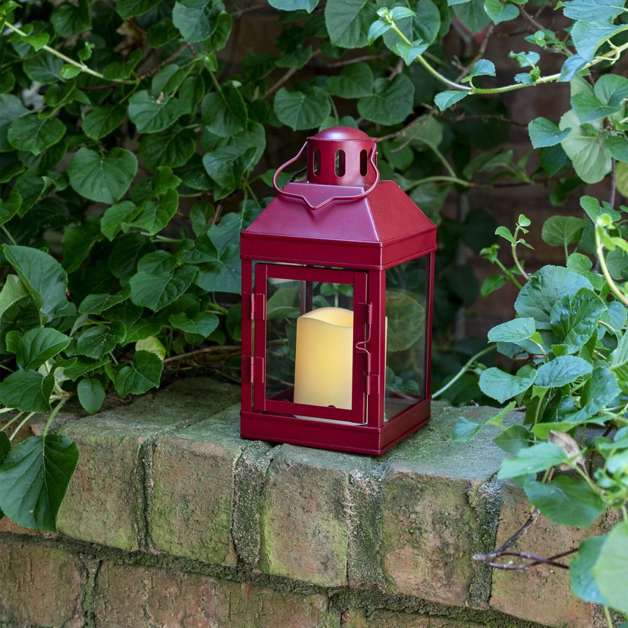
<question>Any idea how wide the cream pillar candle @ 324,358 is?
1: 4.3 centimetres 2: 2.5 centimetres 3: 7.6 centimetres</question>
<answer>1</answer>
<question>How wide must the gripper open to fit around the lantern corner post @ 376,348?</question>
<answer>1.1 centimetres.</answer>
<question>How long is it, the lantern corner post @ 376,348?
1: 5.3 centimetres 2: 11.6 centimetres</question>
<answer>2</answer>
<question>Longest visible extent of the red metal lantern @ 338,305?
1: 41.4 centimetres 2: 24.4 centimetres</question>
<answer>2</answer>
